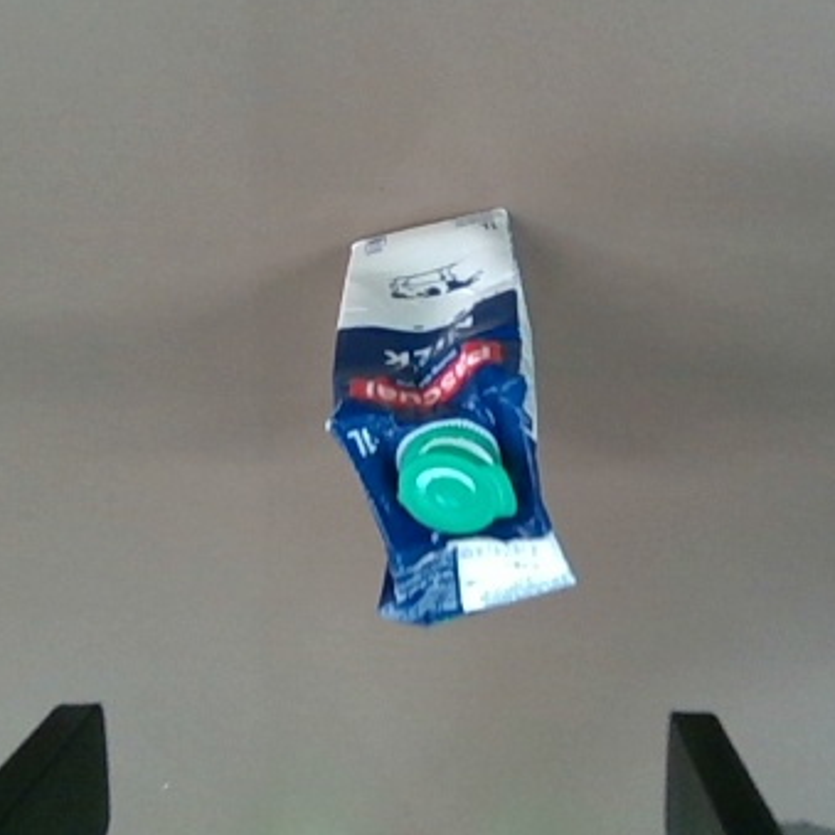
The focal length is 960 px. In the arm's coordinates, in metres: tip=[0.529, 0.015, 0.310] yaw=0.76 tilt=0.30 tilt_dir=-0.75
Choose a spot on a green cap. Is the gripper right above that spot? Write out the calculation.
Green cap: pixel (456, 488)
Going straight down, the gripper lands at: (409, 395)
Error right in the picture ≈ 0.014 m
Error up in the picture ≈ -0.017 m
Picture right, in the arm's axes = (cos(yaw), sin(yaw)) = (cos(0.76), sin(0.76)) = (0.725, 0.689)
Picture up, in the arm's axes = (-sin(yaw), cos(yaw)) = (-0.689, 0.725)
Move = error right · picture right + error up · picture up = 0.014 · (0.725, 0.689) + (-0.017) · (-0.689, 0.725) = (0.022, -0.003) m
New position = tip + move = (0.529, 0.015) + (0.022, -0.003) = (0.551, 0.012) m
Distance to move = √(0.022² + (-0.003)²) = 0.022 m
Lined up (within 0.02 m)? 0.022 ≥ 0.02, so no
